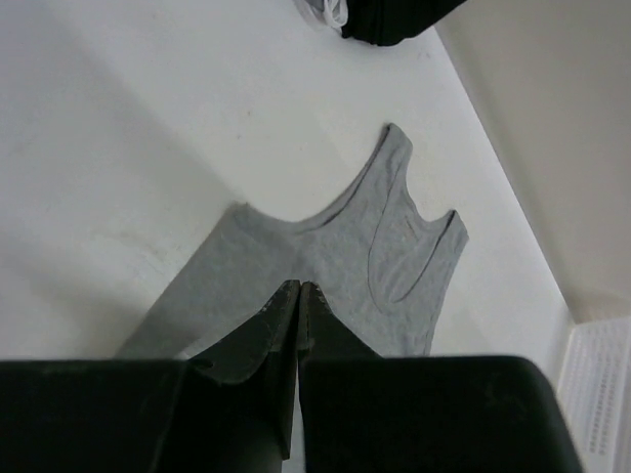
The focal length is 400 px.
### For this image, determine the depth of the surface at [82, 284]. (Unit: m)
Around 0.252 meters.

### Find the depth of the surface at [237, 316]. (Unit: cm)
32.2 centimeters from the camera.

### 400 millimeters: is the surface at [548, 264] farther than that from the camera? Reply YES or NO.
YES

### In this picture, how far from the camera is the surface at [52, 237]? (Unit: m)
0.244 meters from the camera.

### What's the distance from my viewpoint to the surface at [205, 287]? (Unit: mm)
Its depth is about 306 millimeters.

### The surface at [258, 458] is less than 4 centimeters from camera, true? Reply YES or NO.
NO

